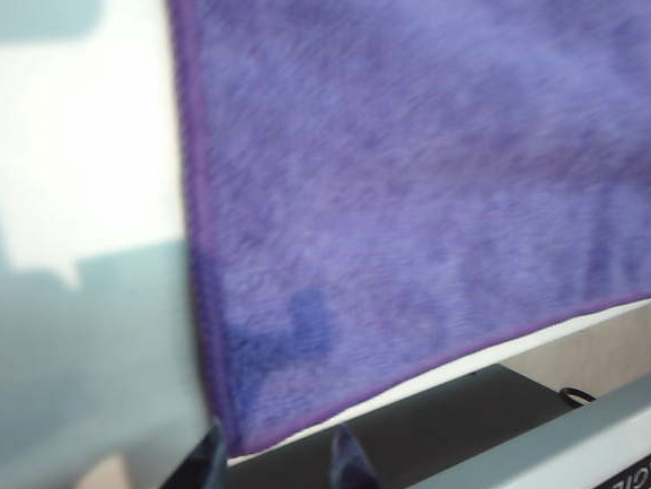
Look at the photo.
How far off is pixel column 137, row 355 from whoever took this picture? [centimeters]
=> Looks like 12.1 centimeters.
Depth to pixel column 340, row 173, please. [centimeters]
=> About 13.3 centimeters.
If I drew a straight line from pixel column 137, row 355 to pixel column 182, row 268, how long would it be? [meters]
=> roughly 0.023 meters
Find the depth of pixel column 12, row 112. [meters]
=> 0.096 meters.
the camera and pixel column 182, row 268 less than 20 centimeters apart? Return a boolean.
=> True
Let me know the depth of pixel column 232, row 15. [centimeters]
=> Pixel column 232, row 15 sits about 11.0 centimeters away.
